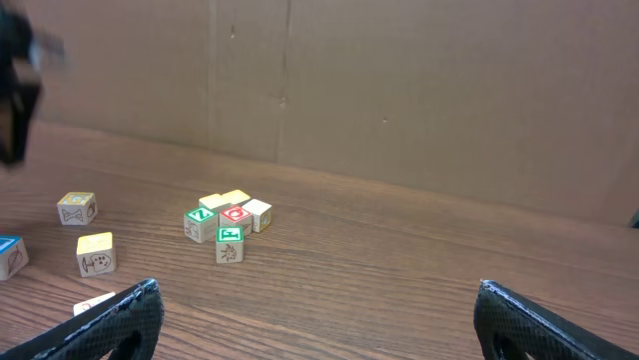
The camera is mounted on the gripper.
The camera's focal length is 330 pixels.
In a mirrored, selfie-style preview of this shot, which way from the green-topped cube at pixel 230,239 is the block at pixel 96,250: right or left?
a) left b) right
b) right
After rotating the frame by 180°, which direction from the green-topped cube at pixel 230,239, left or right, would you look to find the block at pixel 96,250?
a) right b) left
a) right
